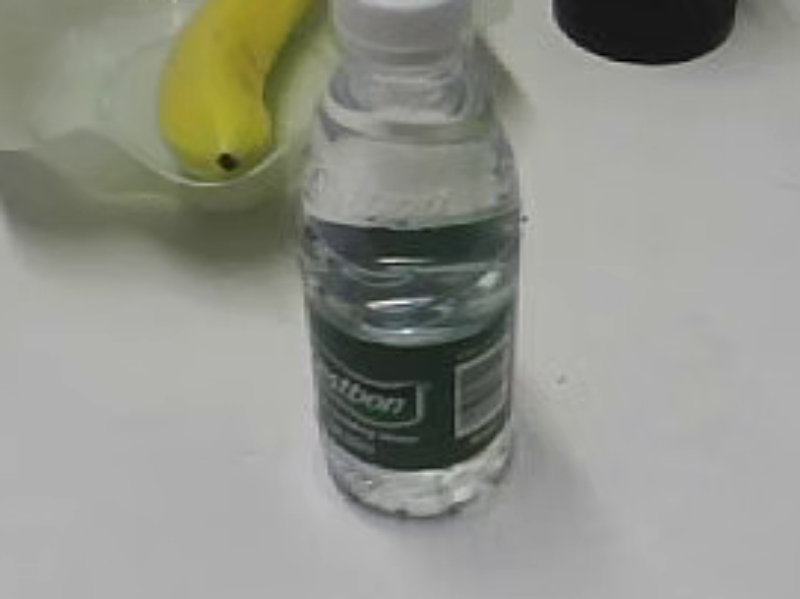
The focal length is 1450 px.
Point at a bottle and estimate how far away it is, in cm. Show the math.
Pixel: (411, 184)
Edge pixels: (302, 224), (518, 224)
Apparent span = 518 − 302 = 216 px
Actual span ≈ 5.4 cm
Distance = focal length × actual span / apparent span = 1450 × 5.4 / 216 = 36.3 cm
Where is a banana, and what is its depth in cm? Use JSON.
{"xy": [214, 113], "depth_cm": 46.1}
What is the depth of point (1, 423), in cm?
44.6
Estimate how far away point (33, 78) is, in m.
0.544
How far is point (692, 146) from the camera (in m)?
0.555
